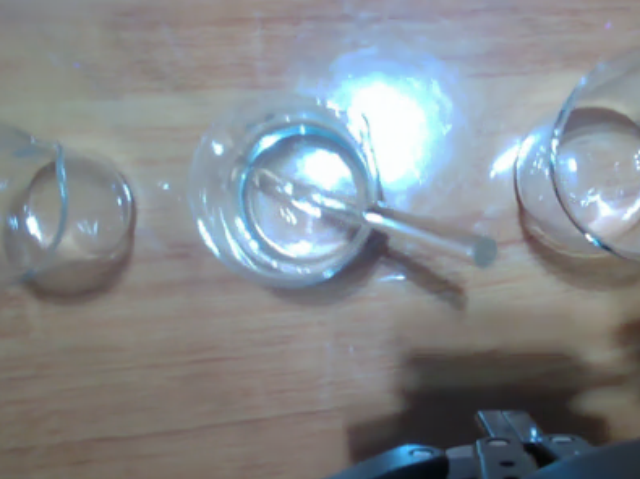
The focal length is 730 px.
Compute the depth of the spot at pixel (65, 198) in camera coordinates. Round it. 17 in from the camera.
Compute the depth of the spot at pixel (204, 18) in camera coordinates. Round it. 16 in from the camera.
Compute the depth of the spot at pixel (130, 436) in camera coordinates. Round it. 17 in from the camera.
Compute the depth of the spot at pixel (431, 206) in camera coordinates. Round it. 16 in from the camera.
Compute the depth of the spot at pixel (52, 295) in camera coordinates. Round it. 17 in from the camera.
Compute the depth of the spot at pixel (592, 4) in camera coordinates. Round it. 15 in from the camera.
